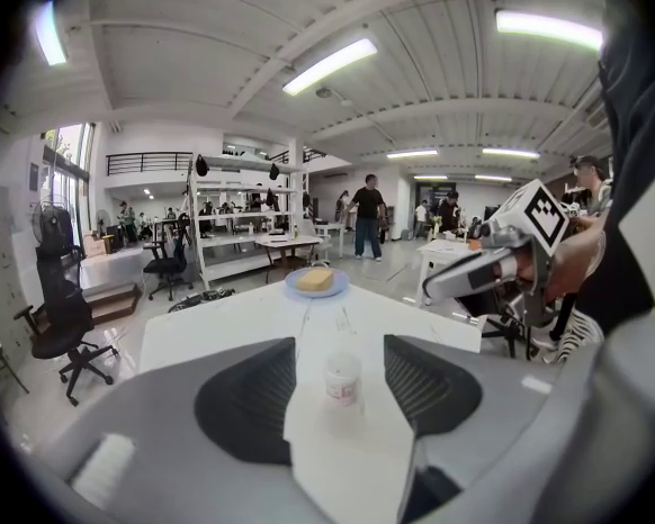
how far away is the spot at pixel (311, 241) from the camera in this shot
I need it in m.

2.22

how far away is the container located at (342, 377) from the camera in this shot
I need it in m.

0.21

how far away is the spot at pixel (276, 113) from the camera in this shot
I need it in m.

2.45

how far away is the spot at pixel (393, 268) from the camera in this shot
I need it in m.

3.16

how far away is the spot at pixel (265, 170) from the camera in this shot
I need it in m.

2.81

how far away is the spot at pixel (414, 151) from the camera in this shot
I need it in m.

3.13

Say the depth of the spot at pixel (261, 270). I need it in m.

3.01

